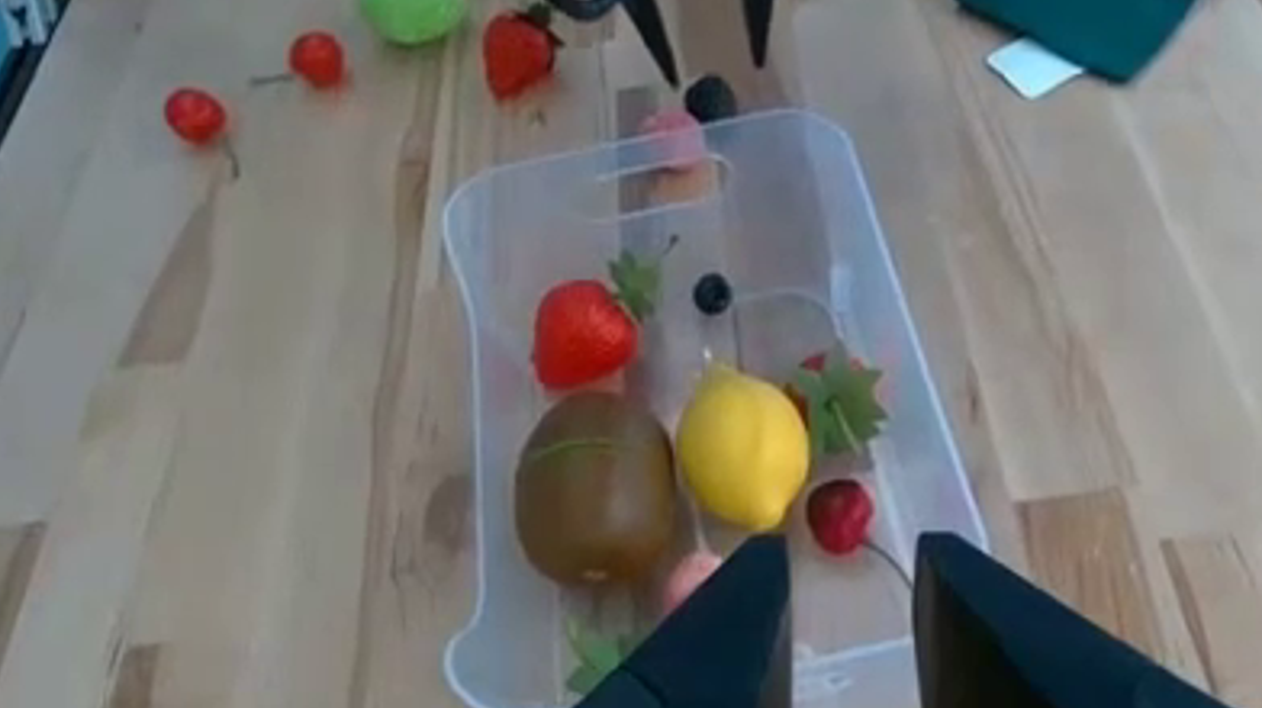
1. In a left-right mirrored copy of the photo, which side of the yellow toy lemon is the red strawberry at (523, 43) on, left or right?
right
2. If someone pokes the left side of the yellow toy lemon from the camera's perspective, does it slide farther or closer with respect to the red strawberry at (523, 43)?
farther
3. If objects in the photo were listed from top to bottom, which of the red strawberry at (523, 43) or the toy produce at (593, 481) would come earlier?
the red strawberry
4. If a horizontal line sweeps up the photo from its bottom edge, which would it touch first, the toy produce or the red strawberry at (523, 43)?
the toy produce
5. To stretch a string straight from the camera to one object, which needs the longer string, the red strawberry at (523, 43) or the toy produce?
the red strawberry
